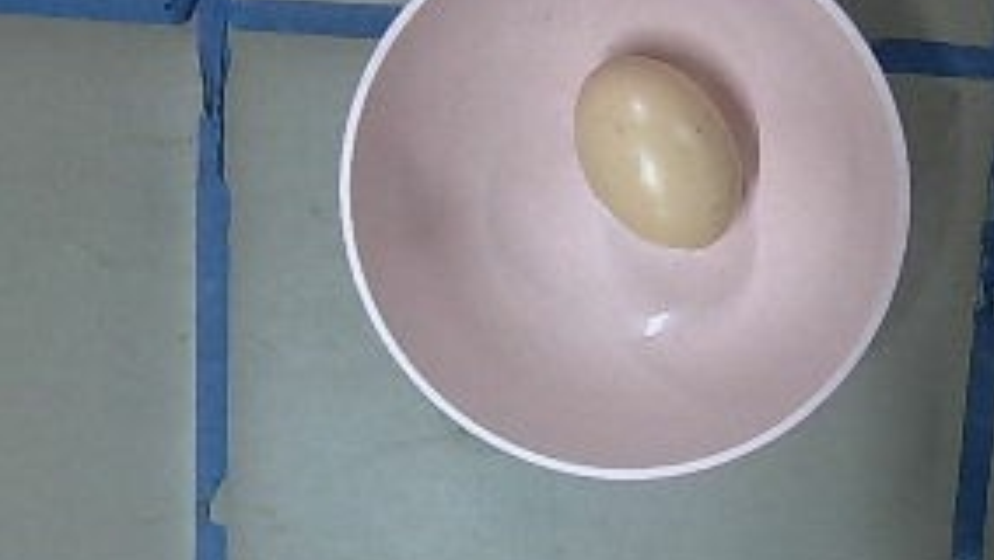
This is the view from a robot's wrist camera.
<question>How wide does the egg near (663, 148) measure?
[A] 10.9 cm
[B] 1.5 cm
[C] 5.6 cm
[D] 2.9 cm</question>
<answer>[C]</answer>
<question>Compute the depth of the bowl near (516, 274) in camera coordinates.
[A] 22.8 cm
[B] 48.4 cm
[C] 103.0 cm
[D] 10.7 cm</question>
<answer>[B]</answer>
<question>Camera-to-egg near (663, 148) range?
[A] 20.6 cm
[B] 44.5 cm</question>
<answer>[B]</answer>
